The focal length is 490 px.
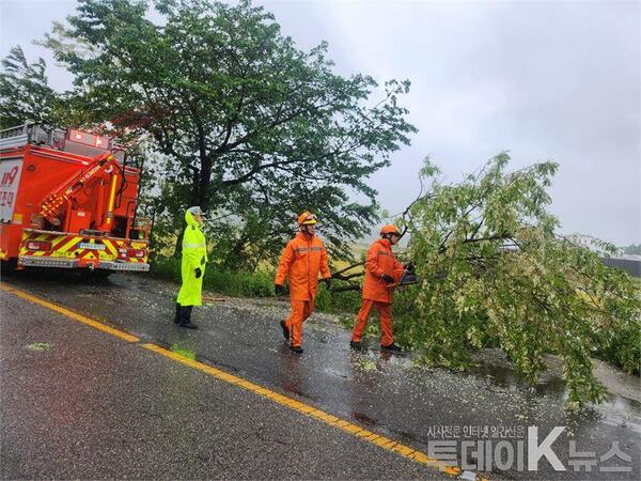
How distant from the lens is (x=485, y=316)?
20.9 ft

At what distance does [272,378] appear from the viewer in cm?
483

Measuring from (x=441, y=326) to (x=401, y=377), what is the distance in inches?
45.9

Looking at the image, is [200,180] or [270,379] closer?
[270,379]

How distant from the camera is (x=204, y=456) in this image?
10.3 feet

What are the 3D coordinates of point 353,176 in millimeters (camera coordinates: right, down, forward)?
(829, -1618, 12539)

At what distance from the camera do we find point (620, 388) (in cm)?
677

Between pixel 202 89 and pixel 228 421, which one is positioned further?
pixel 202 89

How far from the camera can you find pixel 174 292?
10.1 meters

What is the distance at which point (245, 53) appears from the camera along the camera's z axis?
11.8 metres

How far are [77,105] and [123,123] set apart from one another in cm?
172

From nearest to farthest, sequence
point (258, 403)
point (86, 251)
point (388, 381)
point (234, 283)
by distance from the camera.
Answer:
point (258, 403) < point (388, 381) < point (86, 251) < point (234, 283)

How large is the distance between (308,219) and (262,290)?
5462 millimetres

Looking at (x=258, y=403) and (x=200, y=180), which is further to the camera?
(x=200, y=180)

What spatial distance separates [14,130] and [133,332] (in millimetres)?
6502

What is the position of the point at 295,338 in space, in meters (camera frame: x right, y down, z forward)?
(-0.31, 1.22, 6.17)

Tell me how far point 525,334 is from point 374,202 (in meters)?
7.34

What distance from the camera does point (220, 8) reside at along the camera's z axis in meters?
11.7

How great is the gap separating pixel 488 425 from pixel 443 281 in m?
2.53

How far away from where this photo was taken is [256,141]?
11523 mm

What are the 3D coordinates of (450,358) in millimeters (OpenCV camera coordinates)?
(1635, 1487, 6203)

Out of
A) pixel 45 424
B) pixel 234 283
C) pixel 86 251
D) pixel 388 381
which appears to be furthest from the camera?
pixel 234 283

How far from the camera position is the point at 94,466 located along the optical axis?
2930 mm
